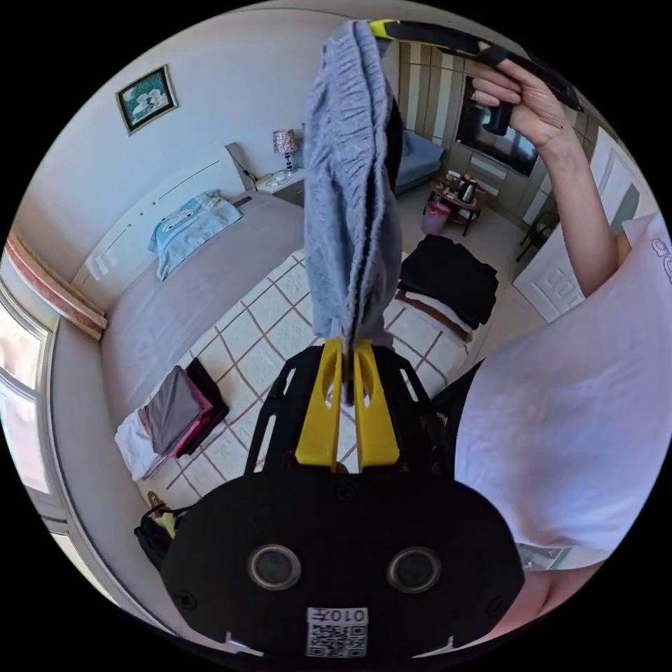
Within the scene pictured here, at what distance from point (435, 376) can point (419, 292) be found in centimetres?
35.3

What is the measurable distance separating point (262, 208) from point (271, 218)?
24.6 cm

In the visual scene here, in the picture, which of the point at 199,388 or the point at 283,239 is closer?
the point at 199,388

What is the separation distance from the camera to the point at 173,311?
105.7cm

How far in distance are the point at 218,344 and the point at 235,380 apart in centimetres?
24.4

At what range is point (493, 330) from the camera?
5.001 ft

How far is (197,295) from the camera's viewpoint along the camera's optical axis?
1.096m

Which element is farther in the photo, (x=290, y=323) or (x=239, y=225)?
(x=239, y=225)

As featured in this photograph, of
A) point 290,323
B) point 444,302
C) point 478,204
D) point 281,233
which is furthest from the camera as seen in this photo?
point 478,204

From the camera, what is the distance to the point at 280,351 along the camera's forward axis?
0.901 metres

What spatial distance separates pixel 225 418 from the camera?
0.786 meters

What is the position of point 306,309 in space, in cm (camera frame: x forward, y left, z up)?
(99.2, 15.5, 17.0)

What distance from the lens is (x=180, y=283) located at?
1158mm

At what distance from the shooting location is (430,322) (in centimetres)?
81.6

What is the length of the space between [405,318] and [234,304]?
93.4 cm

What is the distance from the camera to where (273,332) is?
0.947 metres

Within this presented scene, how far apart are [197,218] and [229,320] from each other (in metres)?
1.169

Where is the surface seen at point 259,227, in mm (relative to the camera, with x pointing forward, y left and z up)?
(1314, 609, 892)

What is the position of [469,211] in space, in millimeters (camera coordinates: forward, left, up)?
(1805, -1657, 1635)

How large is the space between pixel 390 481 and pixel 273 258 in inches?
51.80

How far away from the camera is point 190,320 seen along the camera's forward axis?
1.018 meters

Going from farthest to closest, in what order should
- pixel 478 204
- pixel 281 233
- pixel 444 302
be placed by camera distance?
pixel 478 204 → pixel 281 233 → pixel 444 302
